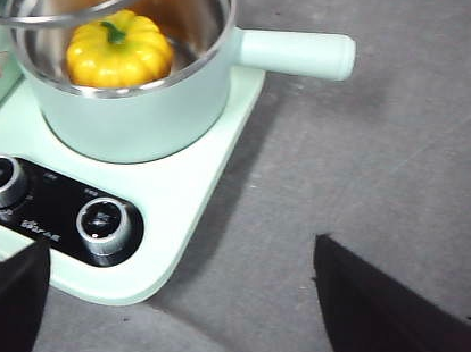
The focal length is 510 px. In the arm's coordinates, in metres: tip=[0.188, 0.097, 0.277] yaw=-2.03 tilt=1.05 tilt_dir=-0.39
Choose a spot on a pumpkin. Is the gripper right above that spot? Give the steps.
Pumpkin: at (120, 51)
Where the gripper would land: below the image
Error right in the image ~ -0.059 m
Error up in the image ~ 0.224 m
Image right, in the arm's axes = (cos(yaw), sin(yaw)) = (cos(-2.03), sin(-2.03)) = (-0.443, -0.896)
Image up, in the arm's axes = (-sin(yaw), cos(yaw)) = (0.896, -0.443)
Move = error right * image right + error up * image up = -0.059 * (-0.443, -0.896) + 0.224 * (0.896, -0.443) = (0.227, -0.046) m
New position = tip + move = (0.188, 0.097) + (0.227, -0.046) = (0.415, 0.051) m
Distance to move = sqrt(0.227**2 + (-0.046)**2) = 0.232 m
Lined up (within 0.02 m)? 0.232 >= 0.02, so no
